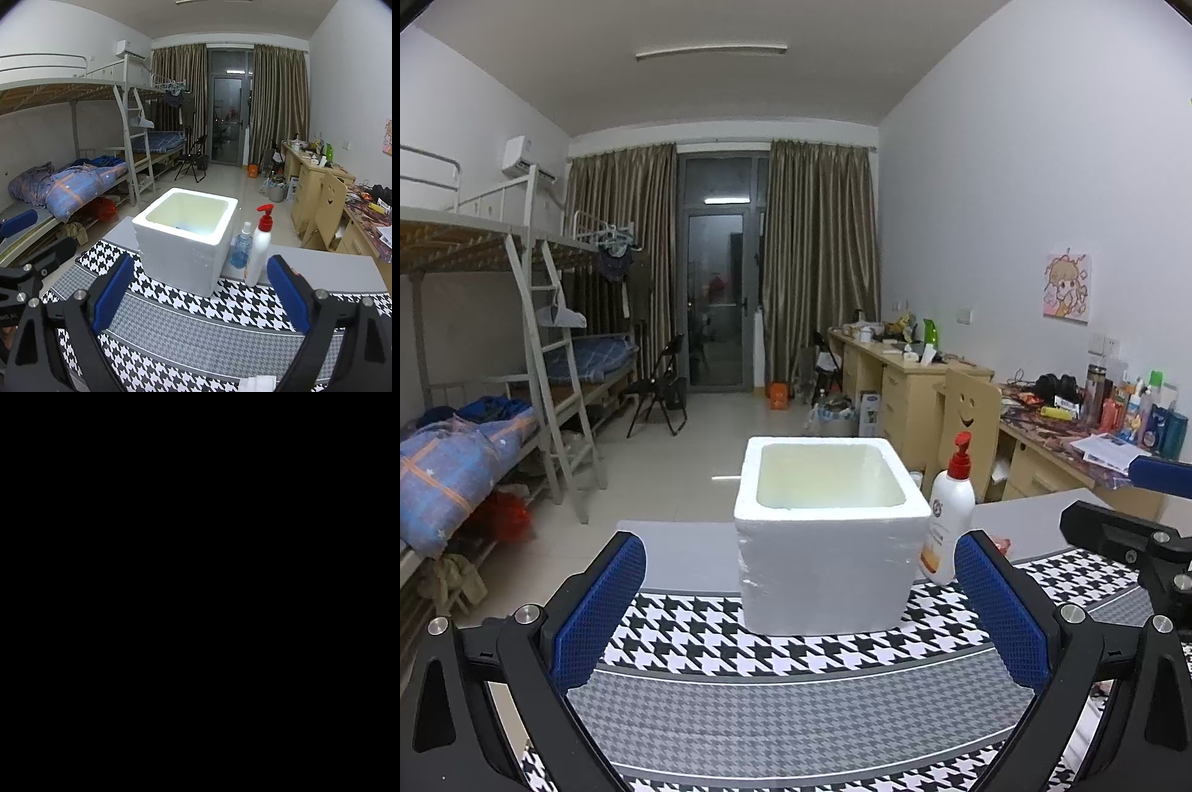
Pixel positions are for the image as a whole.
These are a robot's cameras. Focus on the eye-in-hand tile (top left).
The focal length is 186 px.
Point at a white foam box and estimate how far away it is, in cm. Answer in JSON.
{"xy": [181, 250], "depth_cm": 31.9}
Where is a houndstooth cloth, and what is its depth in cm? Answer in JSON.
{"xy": [200, 326], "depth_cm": 30.5}
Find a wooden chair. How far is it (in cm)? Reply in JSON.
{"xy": [329, 207], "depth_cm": 98.0}
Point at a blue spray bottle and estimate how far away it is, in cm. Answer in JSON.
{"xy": [242, 248], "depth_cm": 42.6}
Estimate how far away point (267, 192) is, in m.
2.557
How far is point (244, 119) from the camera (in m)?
3.468
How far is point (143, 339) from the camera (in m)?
0.269
